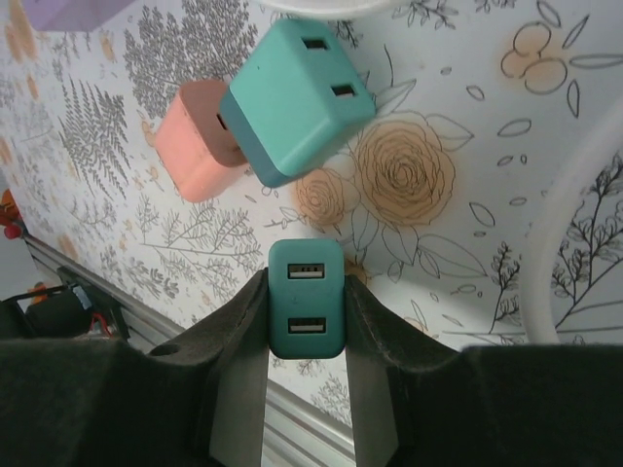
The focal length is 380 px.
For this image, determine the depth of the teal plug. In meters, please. 0.126
